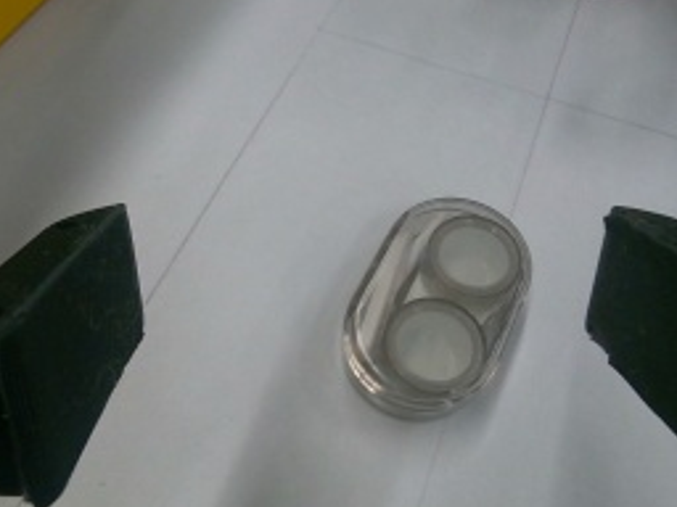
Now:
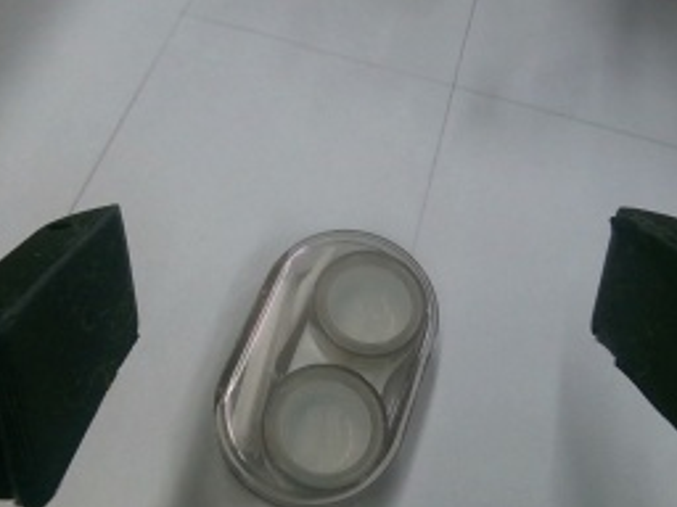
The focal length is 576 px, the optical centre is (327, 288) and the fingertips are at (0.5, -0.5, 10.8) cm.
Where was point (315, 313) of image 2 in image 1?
[428, 261]
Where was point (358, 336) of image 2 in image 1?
[464, 280]
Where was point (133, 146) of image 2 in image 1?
[278, 128]
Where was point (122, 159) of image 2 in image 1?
[269, 138]
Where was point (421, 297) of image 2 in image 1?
[517, 255]
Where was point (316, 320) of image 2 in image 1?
[428, 267]
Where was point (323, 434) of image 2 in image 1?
[433, 351]
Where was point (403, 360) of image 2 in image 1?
[501, 304]
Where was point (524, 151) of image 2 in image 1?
[611, 154]
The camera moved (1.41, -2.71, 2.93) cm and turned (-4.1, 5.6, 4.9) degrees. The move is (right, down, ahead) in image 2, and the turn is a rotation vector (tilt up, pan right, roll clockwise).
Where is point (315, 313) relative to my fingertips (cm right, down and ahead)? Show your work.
Match in image 1: (428, 261)
Lens distortion: small
Corrected for the turn = (428, 261) rotated by (4.1, -5.6, -4.9) degrees = (367, 214)
Disparity in y = 214 - 313 = -99 px
Pixels from centre = 214 - 288 = -74 px
Depth = (focal length * move down - pixels from centre * move ahead) / disparity = (576 * (-2.71) - (-74) * 2.93) / (-99) = (-1560.96 - (-216.82)) / (-99) = -1344.14 / (-99) = 13.6 cm
Right of the camera = (x - centre x) * depth / focal length = (315 - 327) * 13.6 / 576 = -0.3 cm
Down from the camera = (y - centre y) * depth / focal length = (313 - 288) * 13.6 / 576 = 0.6 cm
From the fingertips = (right, down, depth) - fingertips = (-0.3, 0.6, 13.6) - (0.5, -0.5, 10.8) = (-0.8, 1.1, 2.8) cm
Would the fingertips close on that exact spot? no
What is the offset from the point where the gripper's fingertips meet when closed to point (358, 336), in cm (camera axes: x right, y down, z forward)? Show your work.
Match in image 1: (464, 280)
Lens distortion: small
Corrected for the turn = (464, 280) rotated by (4.1, -5.6, -4.9) degrees = (403, 230)
Disparity in y = 230 - 336 = -106 px
Pixels from centre = 230 - 288 = -58 px
Depth = (focal length * move down - pixels from centre * move ahead) / disparity = (576 * (-2.71) - (-58) * 2.93) / (-106) = (-1560.96 - (-169.94)) / (-106) = -1391.02 / (-106) = 13.1 cm
Right of the camera = (x - centre x) * depth / focal length = (358 - 327) * 13.1 / 576 = 0.7 cm
Down from the camera = (y - centre y) * depth / focal length = (336 - 288) * 13.1 / 576 = 1.1 cm
From the fingertips = (right, down, depth) - fingertips = (0.7, 1.1, 13.1) - (0.5, -0.5, 10.8) = (0.2, 1.6, 2.3) cm
Would the fingertips close on that exact spot? no
